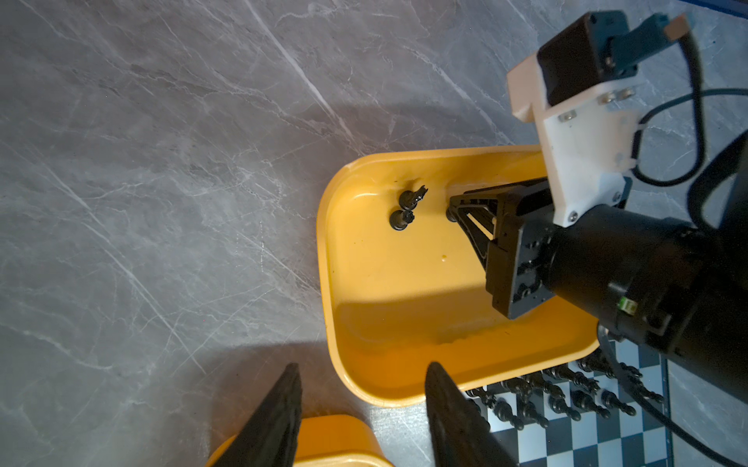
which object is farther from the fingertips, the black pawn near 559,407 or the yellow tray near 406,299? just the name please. The black pawn.
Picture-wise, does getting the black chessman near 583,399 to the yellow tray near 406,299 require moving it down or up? Up.
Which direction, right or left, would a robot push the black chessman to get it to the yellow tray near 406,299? Left.
